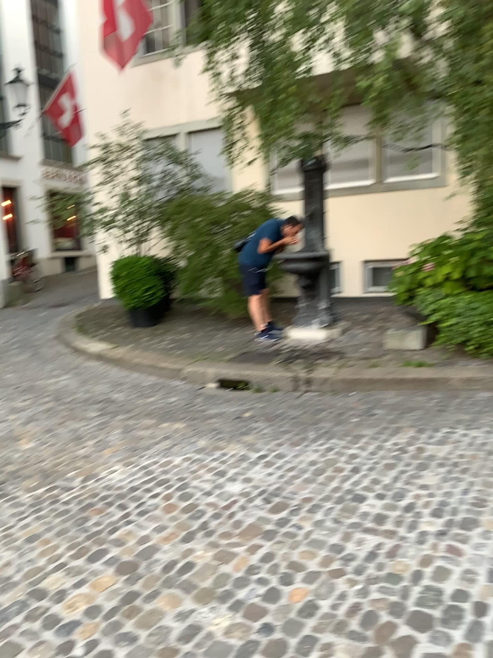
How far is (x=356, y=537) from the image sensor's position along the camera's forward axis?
2586 millimetres

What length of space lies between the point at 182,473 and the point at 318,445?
953 mm

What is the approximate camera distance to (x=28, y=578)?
8.06 feet

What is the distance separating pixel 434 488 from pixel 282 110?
3.41 metres

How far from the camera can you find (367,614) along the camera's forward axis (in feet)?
6.82

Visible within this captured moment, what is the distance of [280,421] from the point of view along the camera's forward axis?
14.1 feet

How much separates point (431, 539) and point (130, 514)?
1530 mm

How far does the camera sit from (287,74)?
14.3 feet

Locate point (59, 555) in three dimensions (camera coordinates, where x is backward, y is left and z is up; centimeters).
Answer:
(-261, 90, -109)

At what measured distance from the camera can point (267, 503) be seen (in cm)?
296

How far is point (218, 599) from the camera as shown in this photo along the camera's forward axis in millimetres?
2229

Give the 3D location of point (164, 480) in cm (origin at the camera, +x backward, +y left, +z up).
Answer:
(-331, 50, -93)

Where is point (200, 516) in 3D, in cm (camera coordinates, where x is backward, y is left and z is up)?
(-288, 25, -99)

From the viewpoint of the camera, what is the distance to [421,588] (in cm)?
220

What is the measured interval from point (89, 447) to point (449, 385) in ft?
10.1

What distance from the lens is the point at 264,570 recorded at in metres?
2.39

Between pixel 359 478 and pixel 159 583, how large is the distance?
4.41 feet
